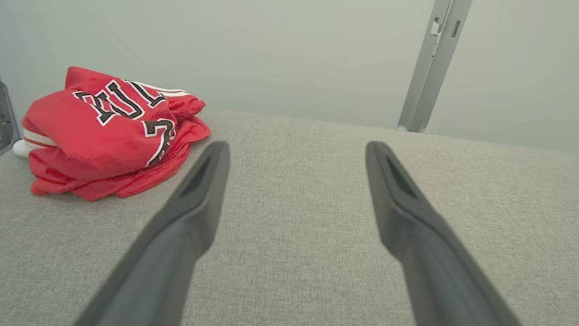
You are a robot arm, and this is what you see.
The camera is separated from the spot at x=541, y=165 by 19 inches.
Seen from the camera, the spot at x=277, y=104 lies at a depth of 32 inches.
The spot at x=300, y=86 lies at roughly 31 inches from the camera.
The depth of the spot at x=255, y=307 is 10 inches.
